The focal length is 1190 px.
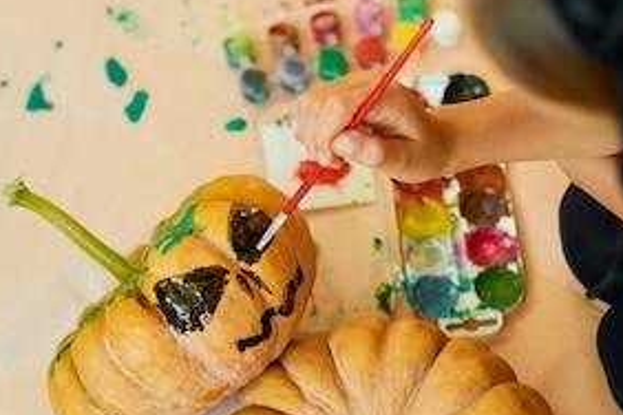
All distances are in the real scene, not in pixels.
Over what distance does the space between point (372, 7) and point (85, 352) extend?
19.6 inches

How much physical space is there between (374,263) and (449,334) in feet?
0.34

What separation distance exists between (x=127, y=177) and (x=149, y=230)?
62mm

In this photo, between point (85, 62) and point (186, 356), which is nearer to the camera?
point (186, 356)

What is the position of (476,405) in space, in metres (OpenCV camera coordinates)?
(0.14, 0.16, 0.97)

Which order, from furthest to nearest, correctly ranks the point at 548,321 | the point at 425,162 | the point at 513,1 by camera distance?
the point at 548,321 > the point at 425,162 > the point at 513,1

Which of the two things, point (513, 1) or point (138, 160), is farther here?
point (138, 160)

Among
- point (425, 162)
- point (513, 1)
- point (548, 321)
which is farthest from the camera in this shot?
point (548, 321)

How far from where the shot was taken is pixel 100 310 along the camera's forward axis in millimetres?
1008

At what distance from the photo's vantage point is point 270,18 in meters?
1.30

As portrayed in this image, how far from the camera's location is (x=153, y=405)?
1.00 metres

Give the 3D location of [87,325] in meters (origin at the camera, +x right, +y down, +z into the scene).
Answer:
(-0.19, 0.10, 1.01)

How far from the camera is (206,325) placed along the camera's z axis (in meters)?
0.96

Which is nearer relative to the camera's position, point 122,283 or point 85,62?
point 122,283

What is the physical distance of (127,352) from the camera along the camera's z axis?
38.0 inches

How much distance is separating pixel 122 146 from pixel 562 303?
1.58ft

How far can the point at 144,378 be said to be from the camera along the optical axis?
3.20ft

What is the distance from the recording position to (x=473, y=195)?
1.16 m

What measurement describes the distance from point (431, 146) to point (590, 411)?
13.2 inches

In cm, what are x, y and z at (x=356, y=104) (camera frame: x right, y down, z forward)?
(3, -8, 88)

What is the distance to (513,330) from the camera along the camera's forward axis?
114cm

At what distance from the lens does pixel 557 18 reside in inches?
21.3

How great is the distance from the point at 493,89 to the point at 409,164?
313 mm
